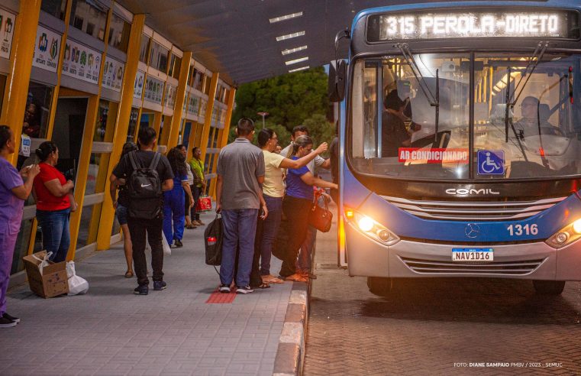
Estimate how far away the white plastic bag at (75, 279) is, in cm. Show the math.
Endpoints: (72, 260), (74, 295)
Physical size ≈ 38.3 cm
Size in the image = sqrt((74 - 72)^2 + (295 - 260)^2) = 35 px
Focal length ≈ 850 px
Distance = focal length * physical size / size in the image = 850 * 38.3 / 35 = 930.1 cm
